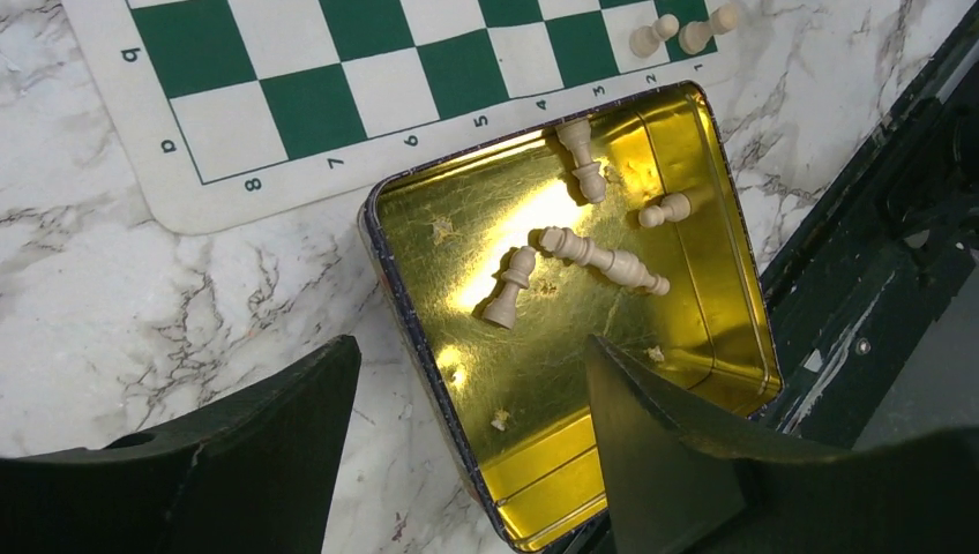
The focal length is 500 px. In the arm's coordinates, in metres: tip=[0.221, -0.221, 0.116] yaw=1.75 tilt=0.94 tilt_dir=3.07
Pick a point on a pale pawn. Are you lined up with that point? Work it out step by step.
Pale pawn: at (620, 266)
Going straight down, the gripper lands at: (431, 333)
Error right in the image ≈ 0.107 m
Error up in the image ≈ 0.030 m
Image right, in the arm's axes = (cos(yaw), sin(yaw)) = (cos(1.75), sin(1.75)) = (-0.178, 0.984)
Image up, in the arm's axes = (-sin(yaw), cos(yaw)) = (-0.984, -0.178)
Move = error right × image right + error up × image up = 0.107 × (-0.178, 0.984) + 0.030 × (-0.984, -0.178) = (-0.049, 0.100) m
New position = tip + move = (0.221, -0.221) + (-0.049, 0.100) = (0.172, -0.121) m
Length of the move = √((-0.049)² + 0.100²) = 0.111 m
Lined up (within 0.02 m)? 0.111 ≥ 0.02, so no
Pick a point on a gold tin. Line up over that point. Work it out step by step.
Gold tin: at (457, 212)
Going straight down, the gripper lands at: (431, 333)
Error right in the image ≈ 0.022 m
Error up in the image ≈ 0.056 m
Image right, in the arm's axes = (cos(yaw), sin(yaw)) = (cos(1.75), sin(1.75)) = (-0.178, 0.984)
Image up, in the arm's axes = (-sin(yaw), cos(yaw)) = (-0.984, -0.178)
Move = error right × image right + error up × image up = 0.022 × (-0.178, 0.984) + 0.056 × (-0.984, -0.178) = (-0.059, 0.012) m
New position = tip + move = (0.221, -0.221) + (-0.059, 0.012) = (0.162, -0.209) m
Length of the move = √((-0.059)² + 0.012²) = 0.060 m
Lined up before the move (within 0.02 m)? 0.060 ≥ 0.02, so no
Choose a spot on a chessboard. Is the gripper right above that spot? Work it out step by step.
Chessboard: at (279, 100)
Going straight down, the gripper lands at: (431, 333)
Error right in the image ≈ -0.060 m
Error up in the image ≈ 0.101 m
Image right, in the arm's axes = (cos(yaw), sin(yaw)) = (cos(1.75), sin(1.75)) = (-0.178, 0.984)
Image up, in the arm's axes = (-sin(yaw), cos(yaw)) = (-0.984, -0.178)
Move = error right × image right + error up × image up = -0.060 × (-0.178, 0.984) + 0.101 × (-0.984, -0.178) = (-0.089, -0.077) m
New position = tip + move = (0.221, -0.221) + (-0.089, -0.077) = (0.132, -0.298) m
Length of the move = √((-0.089)² + (-0.077)²) = 0.118 m
Lined up (within 0.02 m)? 0.118 ≥ 0.02, so no
